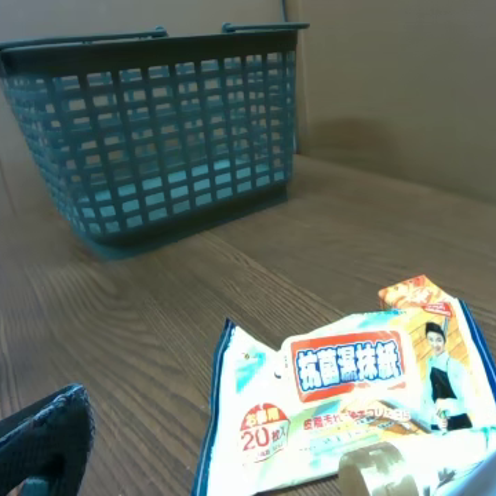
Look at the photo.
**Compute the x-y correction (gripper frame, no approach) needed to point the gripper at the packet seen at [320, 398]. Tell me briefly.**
Move the gripper 9 millimeters right and 150 millimeters down.

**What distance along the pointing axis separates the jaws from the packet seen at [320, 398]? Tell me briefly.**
That'd be 162 millimeters.

